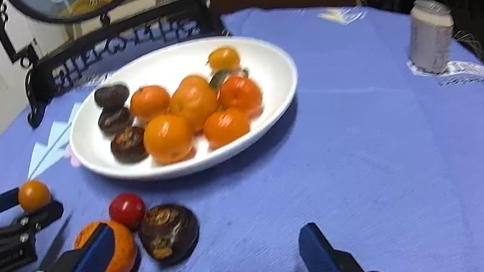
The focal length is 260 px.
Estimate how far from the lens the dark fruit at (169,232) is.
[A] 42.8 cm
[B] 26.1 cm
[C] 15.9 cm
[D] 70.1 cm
C

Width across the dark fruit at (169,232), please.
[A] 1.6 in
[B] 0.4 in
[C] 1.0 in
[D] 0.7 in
A

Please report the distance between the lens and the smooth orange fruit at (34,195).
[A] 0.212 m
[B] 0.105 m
A

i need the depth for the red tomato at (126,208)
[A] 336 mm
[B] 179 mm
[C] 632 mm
B

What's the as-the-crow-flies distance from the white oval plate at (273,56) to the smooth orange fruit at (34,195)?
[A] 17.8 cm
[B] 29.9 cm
B

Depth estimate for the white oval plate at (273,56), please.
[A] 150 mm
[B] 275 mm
B

